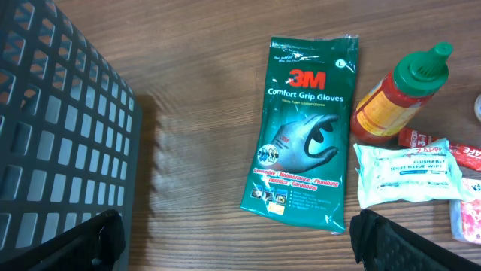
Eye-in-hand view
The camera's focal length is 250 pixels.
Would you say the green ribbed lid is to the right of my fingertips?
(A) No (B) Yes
B
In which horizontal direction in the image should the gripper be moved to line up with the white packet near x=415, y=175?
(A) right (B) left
A
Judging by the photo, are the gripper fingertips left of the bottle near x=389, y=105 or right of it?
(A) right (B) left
B
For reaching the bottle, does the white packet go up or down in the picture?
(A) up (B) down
A
